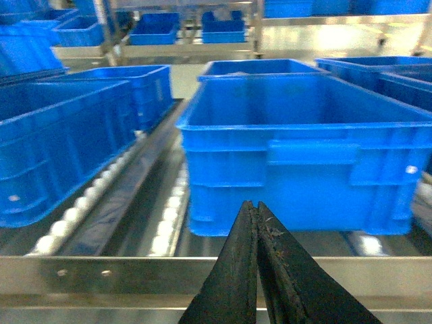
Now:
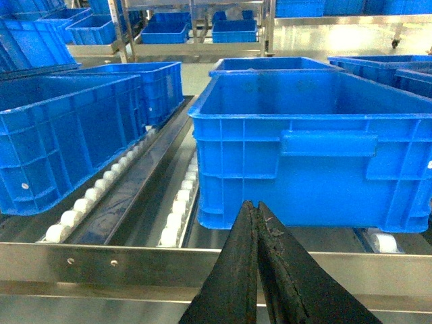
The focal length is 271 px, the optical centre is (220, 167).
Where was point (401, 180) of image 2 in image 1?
[383, 185]
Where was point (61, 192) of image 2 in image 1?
[52, 202]
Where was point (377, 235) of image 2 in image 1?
[363, 238]
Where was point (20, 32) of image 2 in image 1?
[4, 37]
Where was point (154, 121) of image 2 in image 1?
[144, 126]
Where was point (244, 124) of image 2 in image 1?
[231, 135]
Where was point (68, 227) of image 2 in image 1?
[59, 238]
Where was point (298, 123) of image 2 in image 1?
[284, 133]
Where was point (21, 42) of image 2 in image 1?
[6, 47]
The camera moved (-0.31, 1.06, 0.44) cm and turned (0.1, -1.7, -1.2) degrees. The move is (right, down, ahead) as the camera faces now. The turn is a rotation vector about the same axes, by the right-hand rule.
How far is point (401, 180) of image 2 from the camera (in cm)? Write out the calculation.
Same point in image 1: (383, 185)
Lens distortion: small
Corrected for the turn = (383, 185) rotated by (-0.1, 1.7, 1.2) degrees = (394, 189)
Disparity in y = 189 − 180 = 9 px, too small to triangulate
Estimated depth ≈ 32.2 cm
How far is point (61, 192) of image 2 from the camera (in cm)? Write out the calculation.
Same point in image 1: (52, 202)
Lens distortion: small
Corrected for the turn = (52, 202) rotated by (-0.1, 1.7, 1.2) degrees = (62, 198)
Disparity in y = 198 − 192 = 6 px, too small to triangulate
Estimated depth ≈ 45.4 cm
